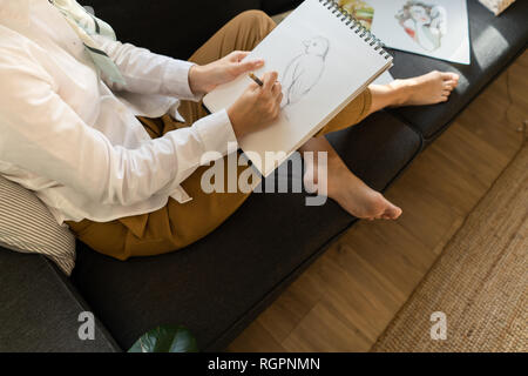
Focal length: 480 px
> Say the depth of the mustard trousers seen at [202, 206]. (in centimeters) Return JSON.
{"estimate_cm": 102.9}
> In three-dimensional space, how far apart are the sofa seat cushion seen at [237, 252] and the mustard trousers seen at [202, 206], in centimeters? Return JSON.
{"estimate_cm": 13.0}
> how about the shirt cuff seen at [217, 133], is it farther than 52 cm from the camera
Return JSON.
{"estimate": true}
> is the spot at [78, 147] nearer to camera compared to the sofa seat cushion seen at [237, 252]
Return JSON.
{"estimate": true}
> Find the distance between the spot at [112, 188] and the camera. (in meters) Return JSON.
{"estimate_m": 0.859}
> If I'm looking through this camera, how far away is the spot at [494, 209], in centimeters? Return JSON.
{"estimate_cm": 146.3}
